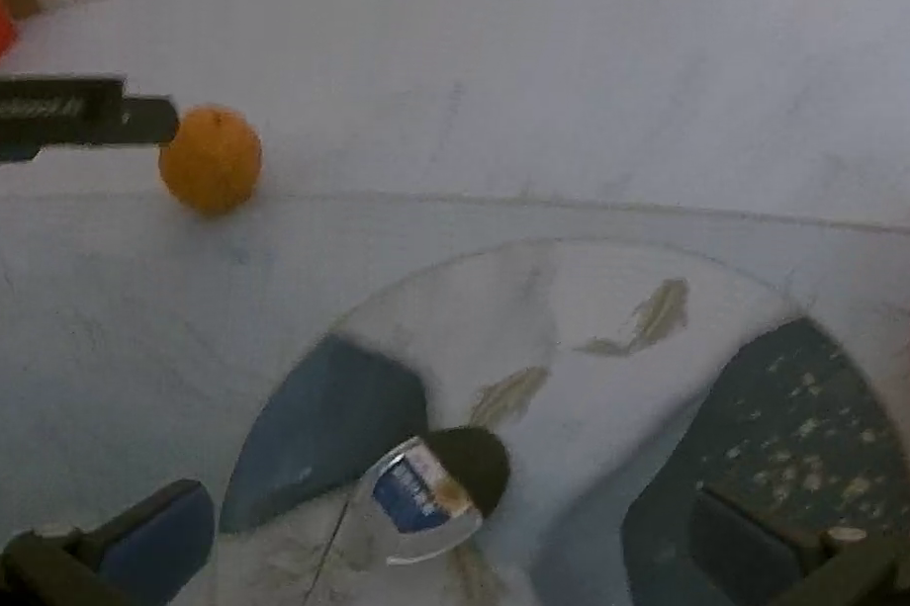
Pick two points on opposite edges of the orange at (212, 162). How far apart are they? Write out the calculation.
Real span ~ 5.4 cm
Endpoints: (184, 206), (244, 116)
Apparent span = sqrt((244 - 184)**2 + (206 - 116)**2) = 108 px
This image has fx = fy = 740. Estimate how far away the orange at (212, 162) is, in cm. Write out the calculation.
Depth = focal length * real span / apparent span = 740 * 5.4 / 108 = 37.0 cm
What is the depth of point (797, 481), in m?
0.221
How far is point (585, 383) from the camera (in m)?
0.263
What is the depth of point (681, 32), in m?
0.401
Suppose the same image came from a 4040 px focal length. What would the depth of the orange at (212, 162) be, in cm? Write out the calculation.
Depth = focal length * real span / apparent span = 4040 * 5.4 / 108 = 202.0 cm
